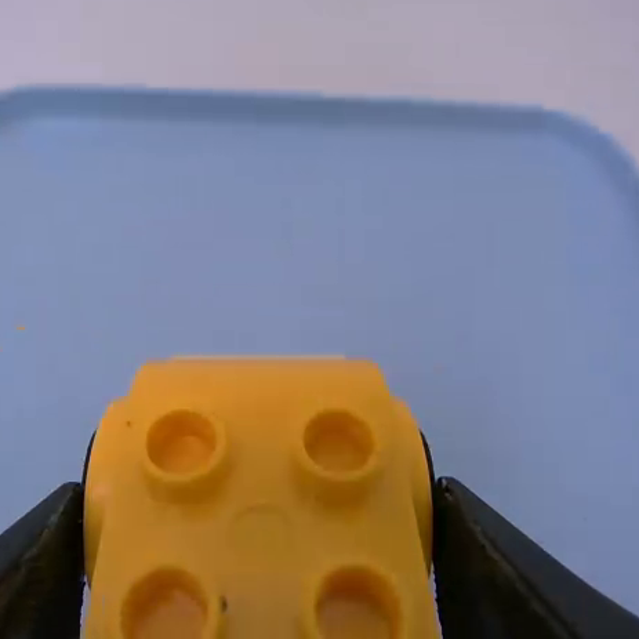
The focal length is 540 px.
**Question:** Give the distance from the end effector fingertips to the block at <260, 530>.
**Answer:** 20 millimeters

